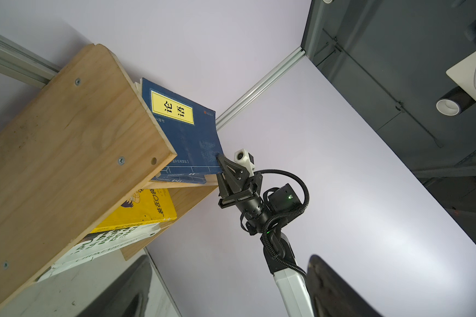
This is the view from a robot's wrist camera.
How far is the fingertip position from the yellow book at pixel [149, 208] in inches? Roughly is fine. 12 inches
Estimate how far the navy book at pixel [186, 120] sits to the left or right of the gripper tips. Use inches. Roughly is fine. left: 3 inches
Relative to my gripper, is the yellow label at pixel [166, 107] on the left or the right? left
Would the navy book at pixel [186, 120] remain out ahead of the end effector after it moves 20 inches forward? nope
What forward distance along the gripper's pointing direction separates the fingertips from the yellow label at pixel [166, 107] in inches? Roughly is fine. 9 inches
